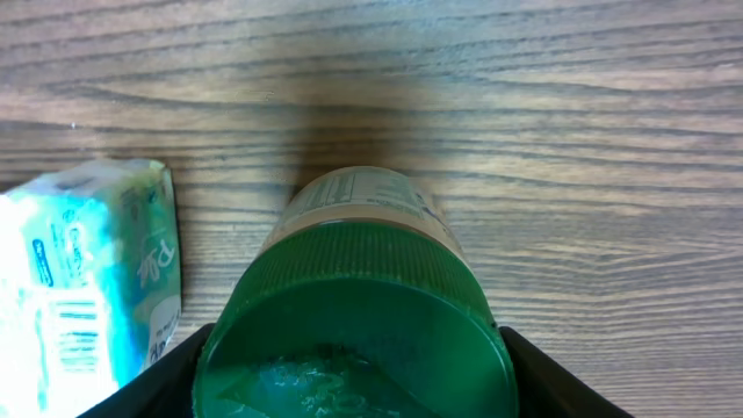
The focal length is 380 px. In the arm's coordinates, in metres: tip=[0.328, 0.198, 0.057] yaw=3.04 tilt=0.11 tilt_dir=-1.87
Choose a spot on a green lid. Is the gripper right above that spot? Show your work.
Green lid: pixel (356, 292)
Going straight down, the gripper lands at: (365, 243)
Error right in the image: about -0.002 m
Error up in the image: about 0.027 m (as if seen from straight overhead; perspective puts the point's pixel below the landing spot)
Image right, in the arm's axes = (cos(yaw), sin(yaw)) = (cos(3.04), sin(3.04)) = (-0.995, 0.101)
Image up, in the arm's axes = (-sin(yaw), cos(yaw)) = (-0.101, -0.995)
Move = error right * image right + error up * image up = -0.002 * (-0.995, 0.101) + 0.027 * (-0.101, -0.995) = (-0.001, -0.027) m
Goal = tip + move = (0.328, 0.198) + (-0.001, -0.027) = (0.327, 0.171) m
Distance to move = sqrt((-0.001)^2 + (-0.027)^2) = 0.027 m
Lined up (within 0.02 m)? 0.027 >= 0.02, so no
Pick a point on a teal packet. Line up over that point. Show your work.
Teal packet: pixel (91, 260)
Going straight down, the gripper lands at: (365, 243)
Error right in the image: about -0.077 m
Error up in the image: about 0.015 m (as if seen from straight overhead; perspective puts the point's pixel below the landing spot)
Image right, in the arm's axes = (cos(yaw), sin(yaw)) = (cos(3.04), sin(3.04)) = (-0.995, 0.101)
Image up, in the arm's axes = (-sin(yaw), cos(yaw)) = (-0.101, -0.995)
Move = error right * image right + error up * image up = -0.077 * (-0.995, 0.101) + 0.015 * (-0.101, -0.995) = (0.075, -0.023) m
Goal = tip + move = (0.328, 0.198) + (0.075, -0.023) = (0.403, 0.175) m
Distance to move = sqrt(0.075^2 + (-0.023)^2) = 0.078 m
Already lined up (within 0.02 m)? 0.078 >= 0.02, so no
